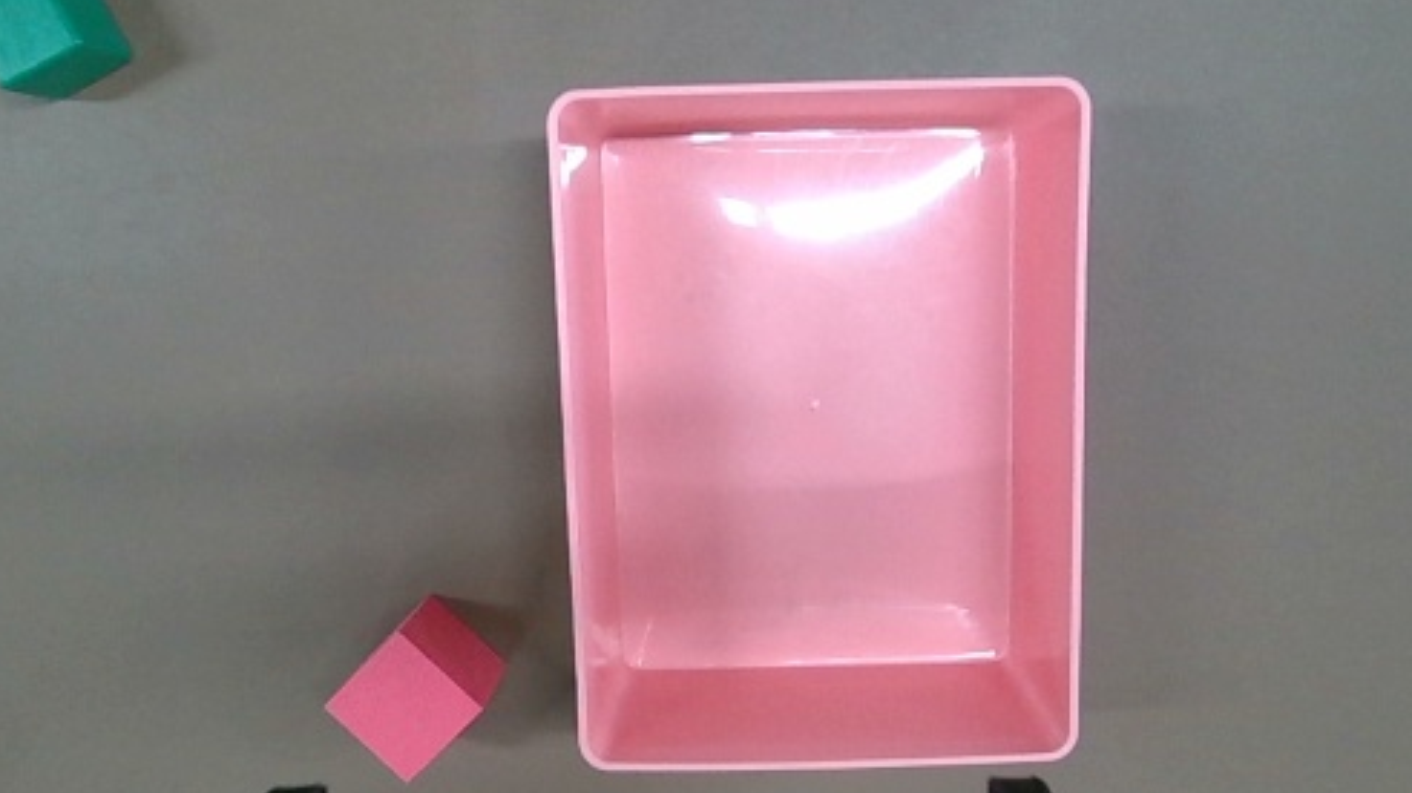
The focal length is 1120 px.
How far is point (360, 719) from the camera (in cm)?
57.4
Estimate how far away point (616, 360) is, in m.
0.603
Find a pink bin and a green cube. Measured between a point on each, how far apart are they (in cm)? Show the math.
Pink bin: pixel (821, 283), depth ~ 59.3 cm
Green cube: pixel (41, 24), depth ~ 53.3 cm
Offset in the image plane ~ 39.9 cm
Depth offset = 59.3 - 53.3 = 6.0 cm
Total distance = sqrt(offset in the image plane**2 + depth offset**2) = sqrt(39.9**2 + 6.0**2) = 40.3 cm
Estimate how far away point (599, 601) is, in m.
0.568
